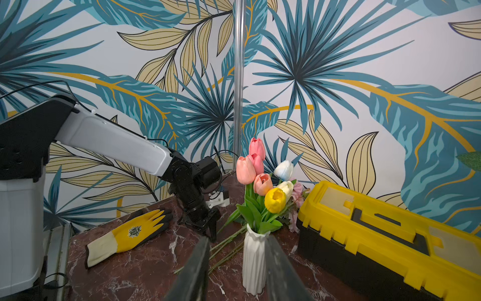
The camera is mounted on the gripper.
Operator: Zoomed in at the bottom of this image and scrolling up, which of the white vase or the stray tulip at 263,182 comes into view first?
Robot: the white vase
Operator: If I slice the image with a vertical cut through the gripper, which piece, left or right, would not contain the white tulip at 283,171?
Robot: left
